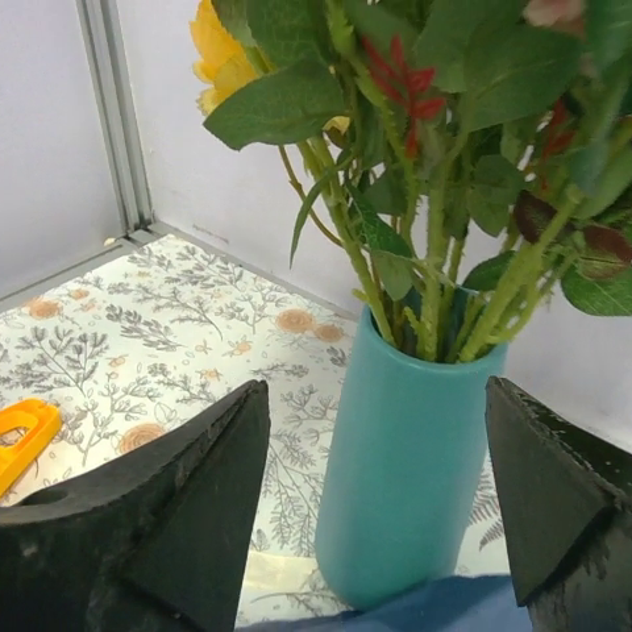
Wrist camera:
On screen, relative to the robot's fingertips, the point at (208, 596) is lower.
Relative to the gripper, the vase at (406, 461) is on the right.
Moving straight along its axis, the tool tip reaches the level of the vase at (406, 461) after 2 inches.
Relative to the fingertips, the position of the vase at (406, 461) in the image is lower.
